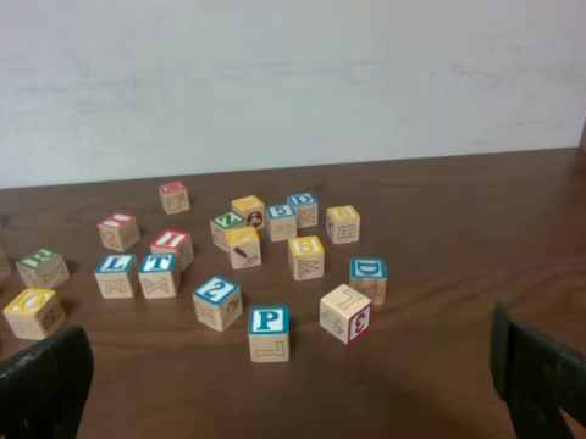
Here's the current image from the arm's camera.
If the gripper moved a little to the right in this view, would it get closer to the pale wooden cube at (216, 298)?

No.

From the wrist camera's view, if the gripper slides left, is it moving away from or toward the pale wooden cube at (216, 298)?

Toward.

